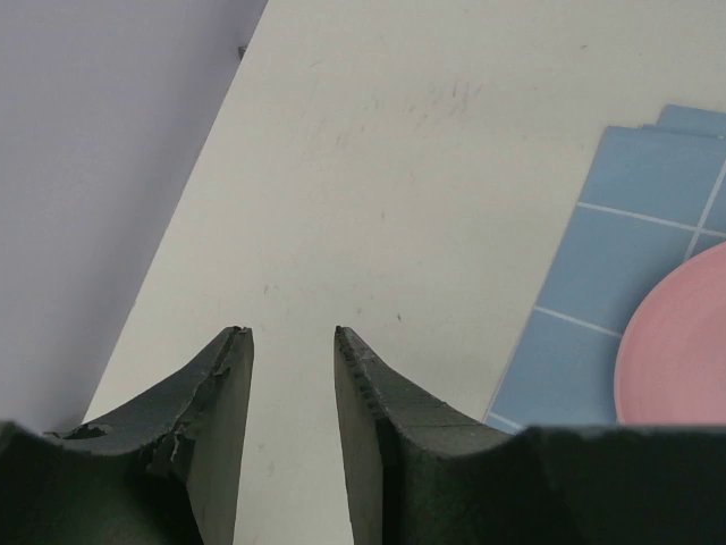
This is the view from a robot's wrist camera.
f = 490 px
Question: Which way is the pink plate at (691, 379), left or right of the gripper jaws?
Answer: right

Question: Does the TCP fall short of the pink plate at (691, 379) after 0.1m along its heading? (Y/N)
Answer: N

